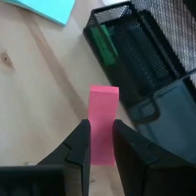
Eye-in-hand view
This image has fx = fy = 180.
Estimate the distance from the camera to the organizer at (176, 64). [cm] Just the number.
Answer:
24.1
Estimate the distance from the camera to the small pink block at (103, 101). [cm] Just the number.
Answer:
10.7
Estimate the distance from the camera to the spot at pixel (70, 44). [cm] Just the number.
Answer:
20.2
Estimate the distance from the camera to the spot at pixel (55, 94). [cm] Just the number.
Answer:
18.2
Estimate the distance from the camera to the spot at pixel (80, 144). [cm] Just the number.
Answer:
7.2
